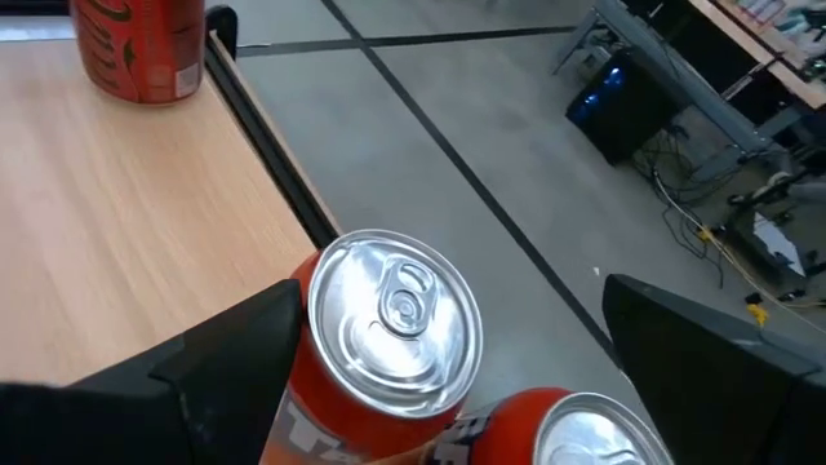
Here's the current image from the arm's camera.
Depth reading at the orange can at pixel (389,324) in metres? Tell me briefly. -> About 0.11 m.
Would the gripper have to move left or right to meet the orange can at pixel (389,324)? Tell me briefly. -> Left, I think.
